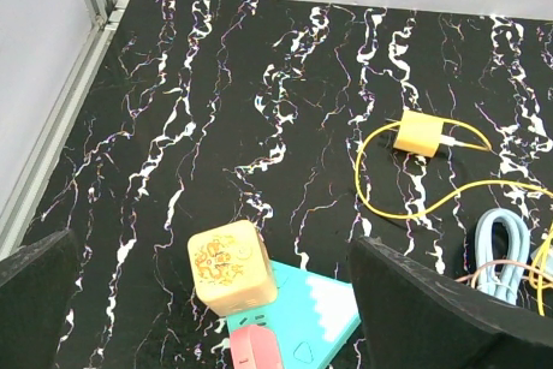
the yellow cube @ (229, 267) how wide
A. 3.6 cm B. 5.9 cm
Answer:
B
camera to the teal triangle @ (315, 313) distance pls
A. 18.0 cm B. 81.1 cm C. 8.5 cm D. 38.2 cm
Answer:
D
